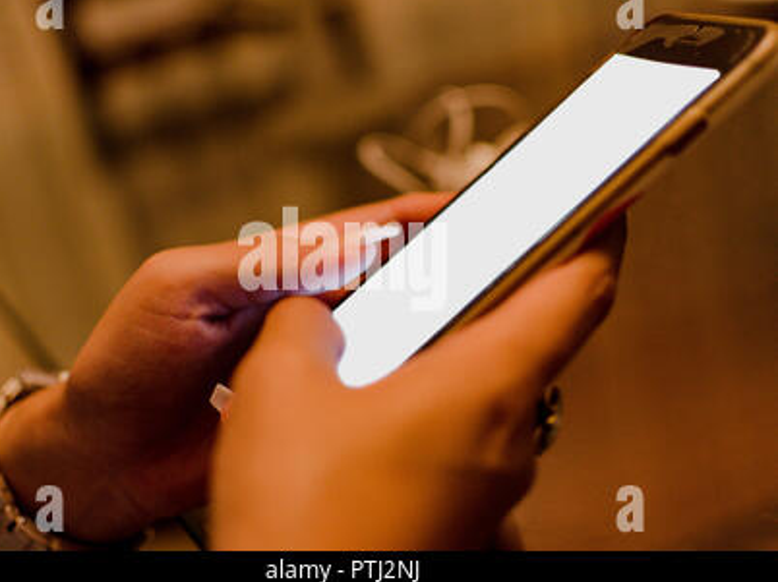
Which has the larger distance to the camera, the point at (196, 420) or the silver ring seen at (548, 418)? point at (196, 420)
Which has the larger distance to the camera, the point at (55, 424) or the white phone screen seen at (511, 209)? point at (55, 424)
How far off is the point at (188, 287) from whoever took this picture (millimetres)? 359
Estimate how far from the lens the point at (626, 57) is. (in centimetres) 34.1
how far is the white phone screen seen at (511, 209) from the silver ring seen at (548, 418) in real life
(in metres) 0.062
